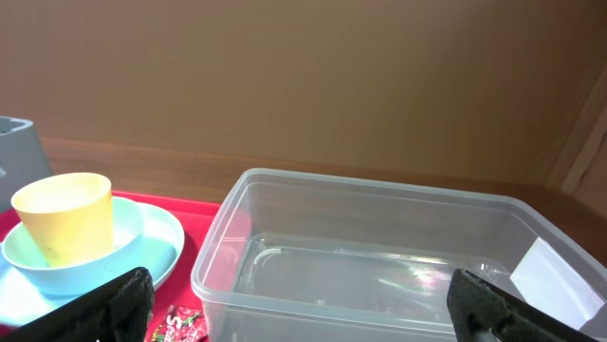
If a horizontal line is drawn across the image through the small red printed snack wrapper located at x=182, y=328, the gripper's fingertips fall above it.
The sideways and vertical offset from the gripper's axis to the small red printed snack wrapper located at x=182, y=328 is 10.2 cm to the left and 16.1 cm down.
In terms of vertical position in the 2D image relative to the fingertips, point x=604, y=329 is further down.
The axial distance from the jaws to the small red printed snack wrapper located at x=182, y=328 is 10.9 cm.
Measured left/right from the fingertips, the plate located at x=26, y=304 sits 25.0 cm to the left.
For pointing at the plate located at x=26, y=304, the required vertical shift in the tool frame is down.
